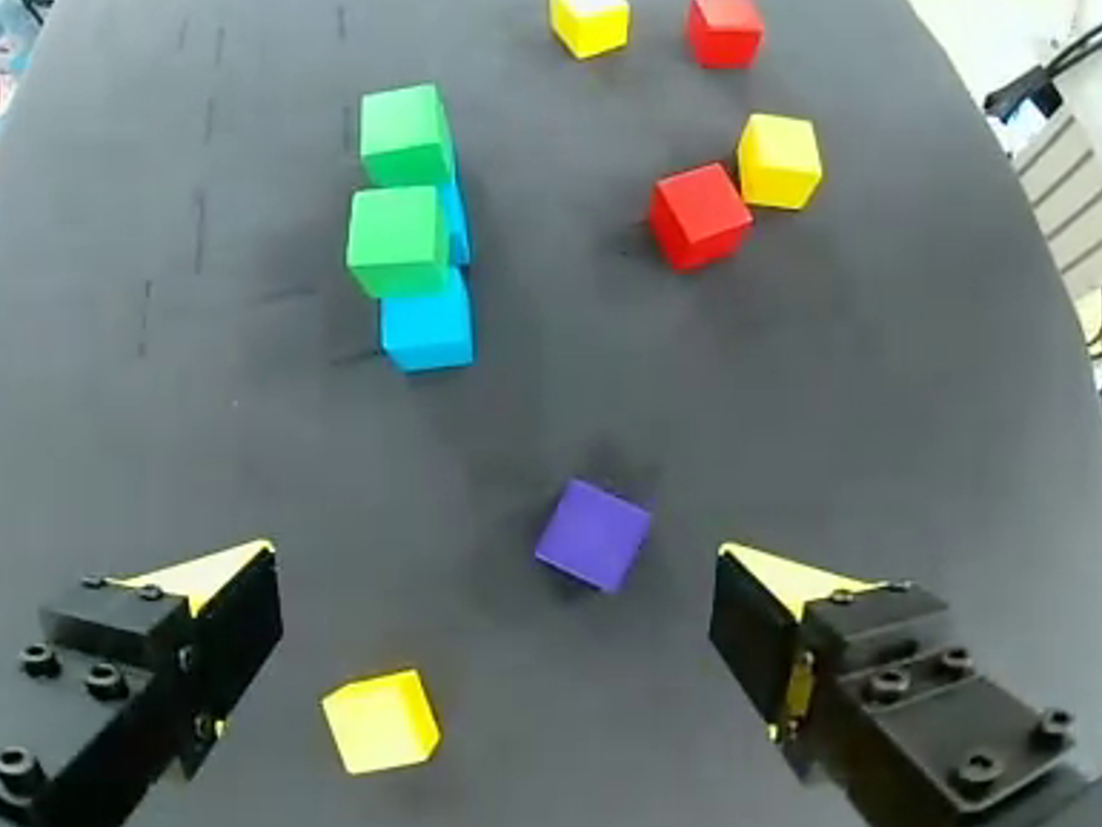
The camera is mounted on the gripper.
Estimate depth: the green cube at pixel (399, 221). Use a full sentence. Answer: In this image, the depth of the green cube at pixel (399, 221) is roughly 202 millimetres.
Tell me how far into the scene the yellow cube at pixel (782, 161) sits, measured from the camera. Use a full sentence. Answer: The yellow cube at pixel (782, 161) has a depth from the camera of 229 millimetres.
Estimate the real-world distance between the red cube at pixel (699, 218) and the yellow cube at pixel (782, 161). Use a full sentence. Answer: The straight-line distance between the red cube at pixel (699, 218) and the yellow cube at pixel (782, 161) is 51 millimetres.
Quick check: width of the green cube at pixel (399, 221)? Use a full sentence. Answer: The width of the green cube at pixel (399, 221) is 34 millimetres.
What's the length of the vector from the purple cube at pixel (591, 542) to the green cube at pixel (399, 221)? Use a full sentence. Answer: A string stretched from the purple cube at pixel (591, 542) to the green cube at pixel (399, 221) would measure 126 millimetres.
